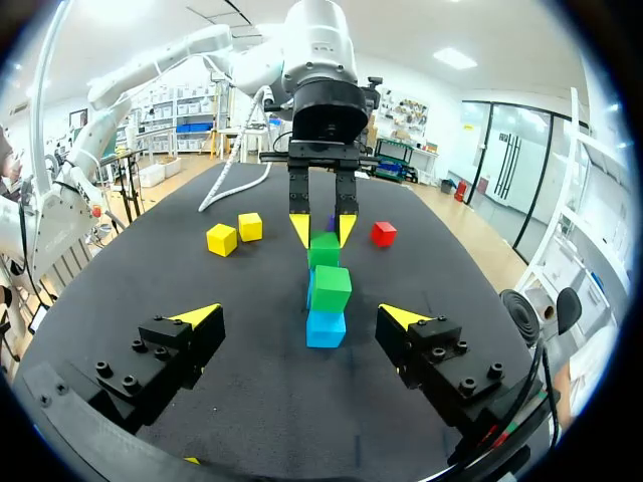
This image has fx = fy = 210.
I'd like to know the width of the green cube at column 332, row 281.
The width of the green cube at column 332, row 281 is 1.2 in.
